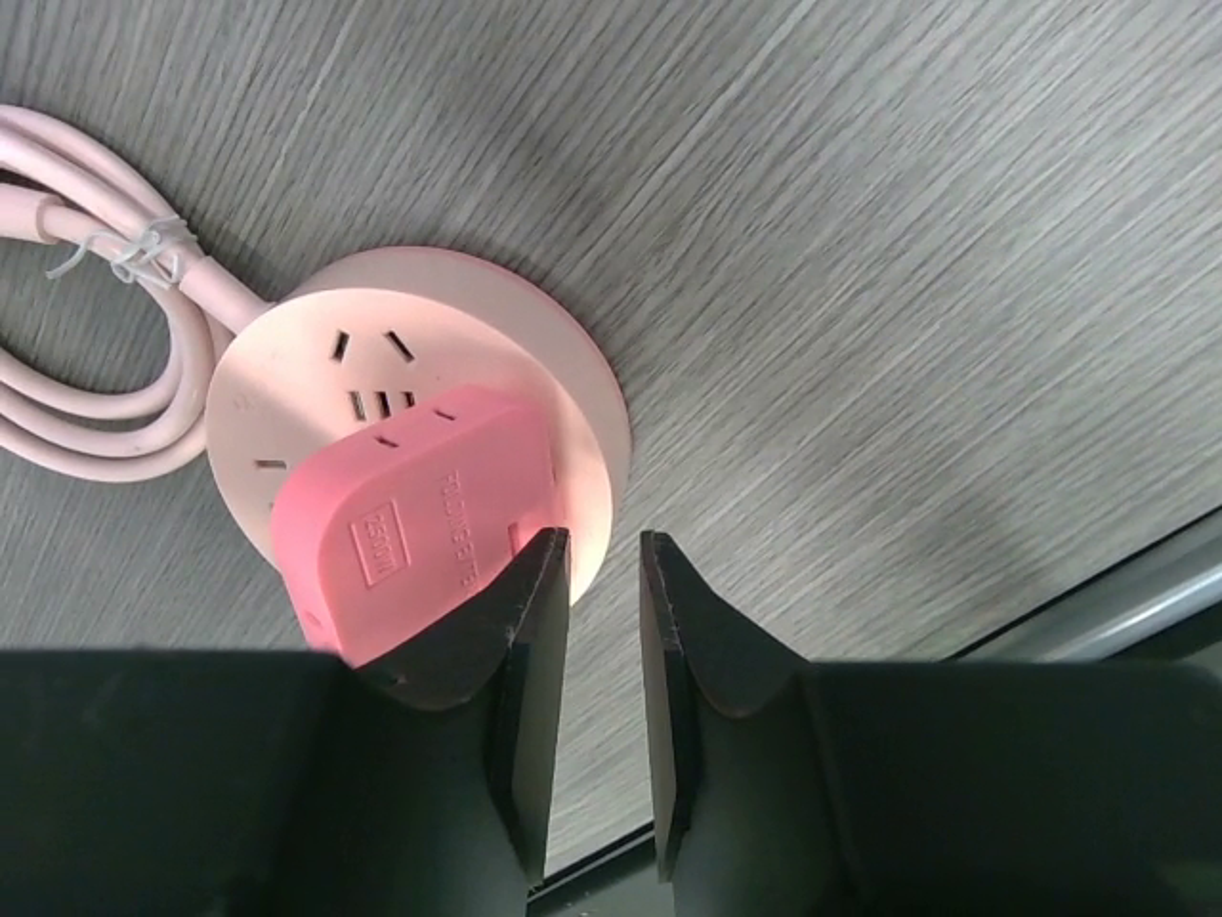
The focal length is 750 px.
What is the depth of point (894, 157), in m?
0.15
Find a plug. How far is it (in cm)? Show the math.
Position in the image: (405, 514)
Endpoints: (286, 584), (551, 452)
Span in the image = √((551 - 286)² + (584 - 452)²) = 296 px
Real span ≈ 5.5 cm
Distance = focal length × real span / span in the image = 750 × 5.5 / 296 = 13.9 cm
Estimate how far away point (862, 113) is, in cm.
14.7
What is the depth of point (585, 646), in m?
0.24
